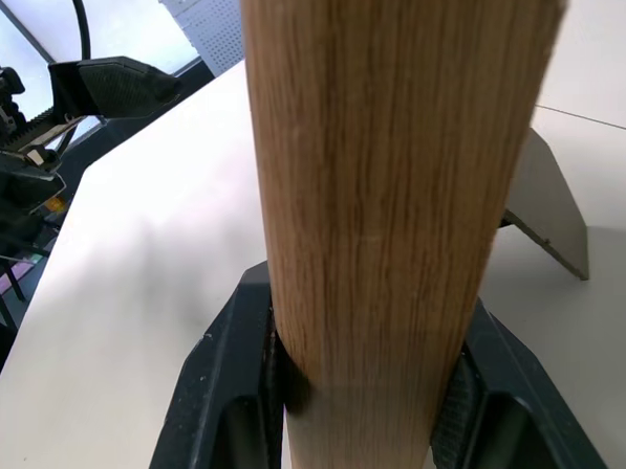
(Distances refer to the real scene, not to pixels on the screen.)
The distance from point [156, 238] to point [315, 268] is 371 mm.
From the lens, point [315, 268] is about 54 mm away.
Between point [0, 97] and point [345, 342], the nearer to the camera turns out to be point [345, 342].
